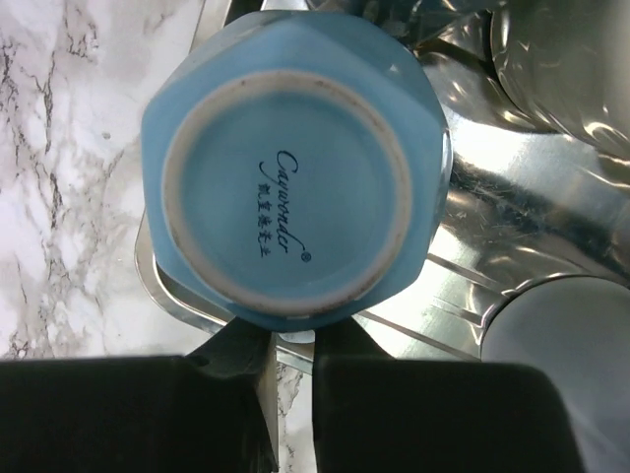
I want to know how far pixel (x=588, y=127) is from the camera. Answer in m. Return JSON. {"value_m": 0.108}
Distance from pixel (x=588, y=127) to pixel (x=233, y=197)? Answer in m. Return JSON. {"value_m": 0.101}
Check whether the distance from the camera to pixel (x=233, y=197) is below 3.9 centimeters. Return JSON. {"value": false}
